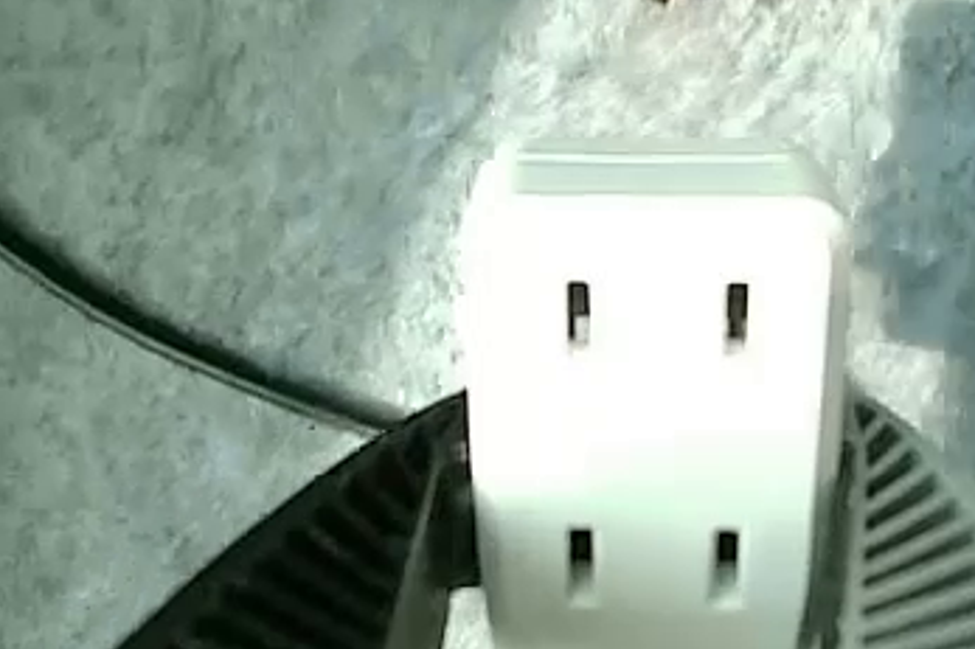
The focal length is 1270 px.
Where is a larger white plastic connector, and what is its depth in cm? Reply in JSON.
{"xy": [656, 290], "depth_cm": 10.7}
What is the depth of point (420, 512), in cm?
11.1
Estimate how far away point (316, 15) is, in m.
0.184
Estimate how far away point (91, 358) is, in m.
0.205
